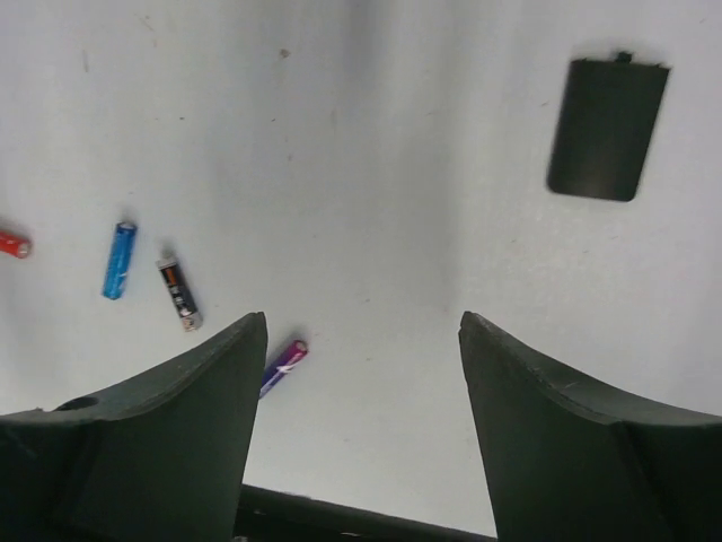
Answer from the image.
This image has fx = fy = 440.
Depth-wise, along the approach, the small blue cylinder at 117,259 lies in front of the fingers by 0.076 m.
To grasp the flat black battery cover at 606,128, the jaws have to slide right.
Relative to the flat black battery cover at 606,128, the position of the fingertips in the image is lower.
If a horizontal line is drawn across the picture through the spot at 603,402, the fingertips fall above it.
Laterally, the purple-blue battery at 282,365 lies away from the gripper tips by 0.044 m to the left.
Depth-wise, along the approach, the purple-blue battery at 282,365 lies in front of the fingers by 0.032 m.
